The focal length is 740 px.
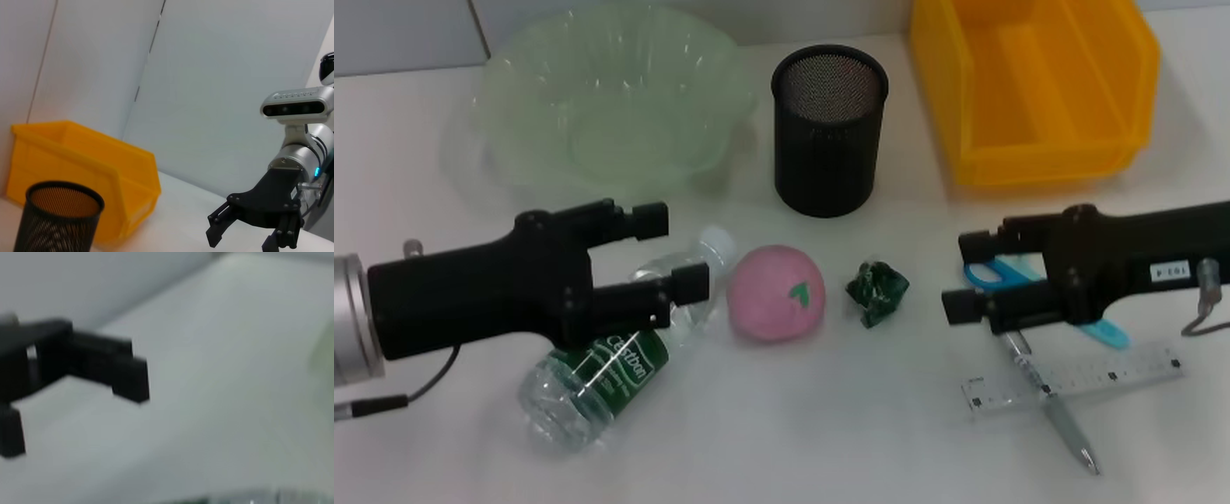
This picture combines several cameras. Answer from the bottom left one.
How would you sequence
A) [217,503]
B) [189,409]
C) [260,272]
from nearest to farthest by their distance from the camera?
[217,503], [189,409], [260,272]

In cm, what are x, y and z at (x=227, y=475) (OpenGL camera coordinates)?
(4.2, -6.7, -51.6)

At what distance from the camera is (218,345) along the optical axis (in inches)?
27.89

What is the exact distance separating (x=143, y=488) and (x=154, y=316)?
0.335 m

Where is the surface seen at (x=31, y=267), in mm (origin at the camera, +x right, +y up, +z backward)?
(-155, 126, -862)

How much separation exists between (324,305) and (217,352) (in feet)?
0.354

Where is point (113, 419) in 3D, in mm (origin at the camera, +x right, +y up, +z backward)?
(-47, -37, -664)

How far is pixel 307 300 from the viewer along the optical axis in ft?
2.342

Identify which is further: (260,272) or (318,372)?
(260,272)

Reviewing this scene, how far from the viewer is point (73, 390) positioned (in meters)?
0.755

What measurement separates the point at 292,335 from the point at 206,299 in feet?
0.618

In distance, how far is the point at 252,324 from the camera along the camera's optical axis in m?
0.719

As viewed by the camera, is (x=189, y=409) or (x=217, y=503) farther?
(x=189, y=409)

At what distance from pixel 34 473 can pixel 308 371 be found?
0.246 metres

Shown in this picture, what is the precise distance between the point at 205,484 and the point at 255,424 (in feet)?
0.232

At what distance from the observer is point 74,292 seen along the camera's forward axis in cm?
89.3

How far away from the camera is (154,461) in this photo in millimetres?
573

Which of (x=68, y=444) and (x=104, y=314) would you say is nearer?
(x=68, y=444)

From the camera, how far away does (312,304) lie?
701mm

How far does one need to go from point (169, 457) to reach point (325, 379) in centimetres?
13.5

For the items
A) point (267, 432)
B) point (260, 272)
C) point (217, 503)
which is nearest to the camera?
point (217, 503)

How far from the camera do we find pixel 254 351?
66.7cm

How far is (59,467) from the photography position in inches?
24.69
